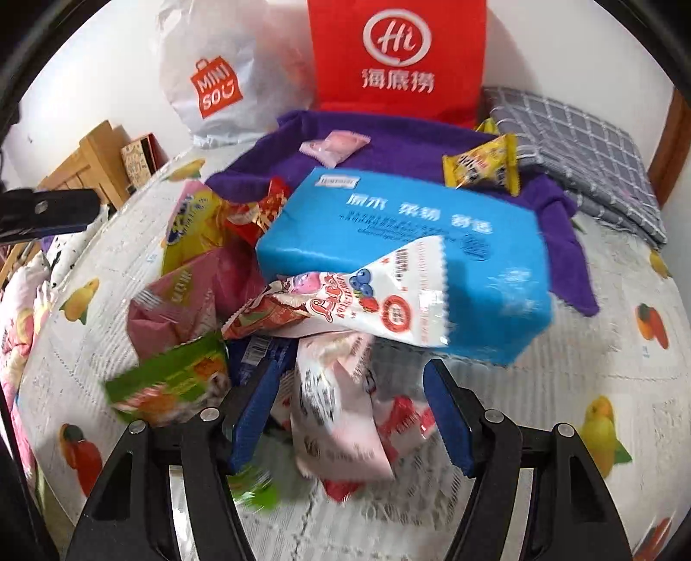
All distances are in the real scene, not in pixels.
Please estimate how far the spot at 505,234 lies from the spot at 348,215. 8 cm
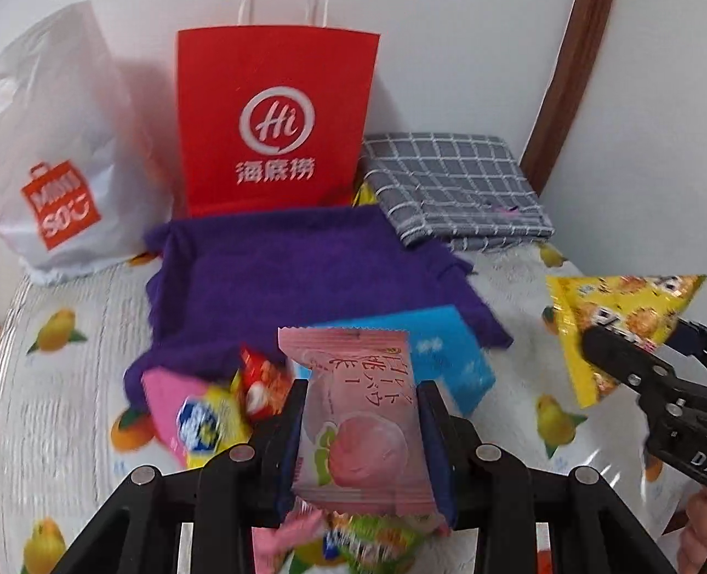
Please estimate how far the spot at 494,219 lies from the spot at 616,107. 40 cm
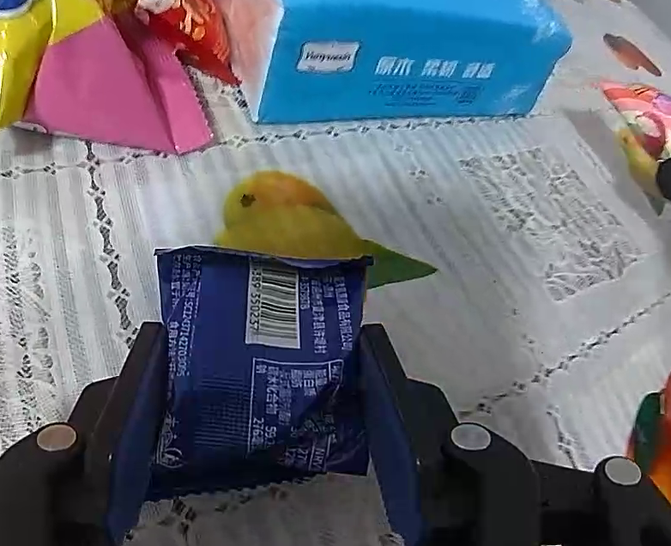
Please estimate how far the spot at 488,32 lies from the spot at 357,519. 19 cm
